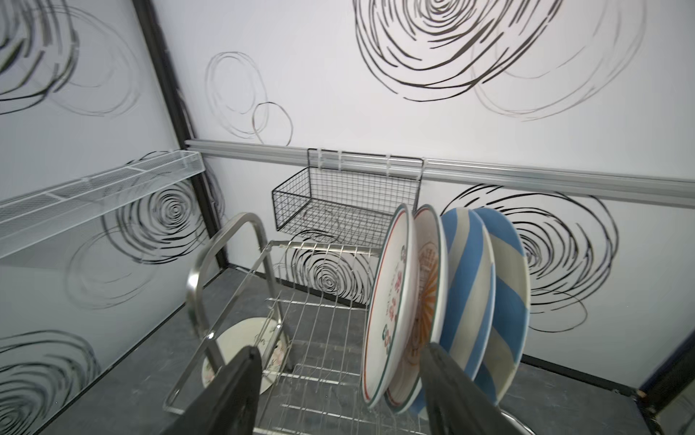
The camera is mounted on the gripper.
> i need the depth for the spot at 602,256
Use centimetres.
46 cm
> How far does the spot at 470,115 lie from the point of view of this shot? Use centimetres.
44 cm
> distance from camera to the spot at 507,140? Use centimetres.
43 cm
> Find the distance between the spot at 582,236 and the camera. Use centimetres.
46 cm
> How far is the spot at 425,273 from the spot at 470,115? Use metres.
0.35 m
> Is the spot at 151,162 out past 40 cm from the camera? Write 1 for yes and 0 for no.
1
